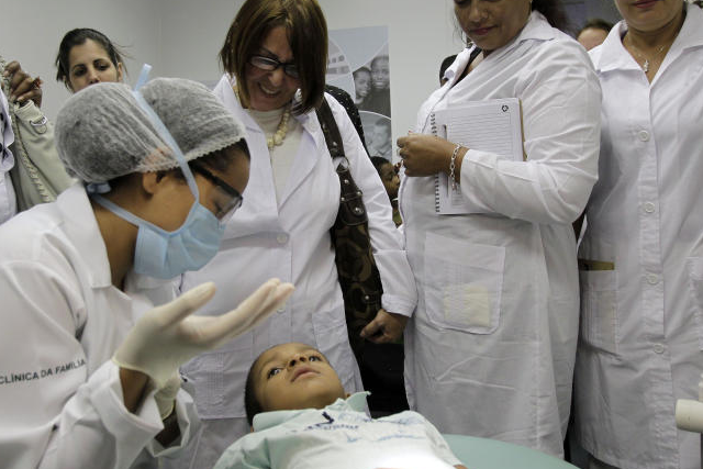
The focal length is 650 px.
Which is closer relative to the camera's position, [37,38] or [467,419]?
[467,419]

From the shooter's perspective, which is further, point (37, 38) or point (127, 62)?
point (127, 62)

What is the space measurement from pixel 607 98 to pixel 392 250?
75cm

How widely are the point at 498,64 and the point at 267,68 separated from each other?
64 cm

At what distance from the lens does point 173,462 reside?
1639 mm

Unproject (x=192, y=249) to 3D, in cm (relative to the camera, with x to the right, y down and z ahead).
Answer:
(-29, 3, 115)

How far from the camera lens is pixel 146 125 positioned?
108 centimetres

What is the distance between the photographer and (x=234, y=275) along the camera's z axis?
1.69m

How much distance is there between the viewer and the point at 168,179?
1.11m

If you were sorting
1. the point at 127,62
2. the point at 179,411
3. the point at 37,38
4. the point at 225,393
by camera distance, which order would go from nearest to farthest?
the point at 179,411 < the point at 225,393 < the point at 37,38 < the point at 127,62

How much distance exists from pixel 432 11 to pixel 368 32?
502 millimetres

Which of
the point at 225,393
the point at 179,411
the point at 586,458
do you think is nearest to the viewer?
the point at 179,411

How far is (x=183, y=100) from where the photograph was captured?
1.12 metres

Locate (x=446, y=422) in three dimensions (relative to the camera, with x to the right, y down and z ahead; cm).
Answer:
(26, 52, 184)

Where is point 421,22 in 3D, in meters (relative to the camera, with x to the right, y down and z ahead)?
(0.53, -1.62, 4.90)

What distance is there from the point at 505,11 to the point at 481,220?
1.89 ft

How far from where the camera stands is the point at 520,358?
1.73m

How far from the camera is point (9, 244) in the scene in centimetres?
98

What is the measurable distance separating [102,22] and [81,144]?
13.1ft

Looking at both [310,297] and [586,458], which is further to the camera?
[586,458]

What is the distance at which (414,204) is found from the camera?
6.25 feet

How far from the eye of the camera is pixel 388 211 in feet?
6.26

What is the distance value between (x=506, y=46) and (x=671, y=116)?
18.3 inches
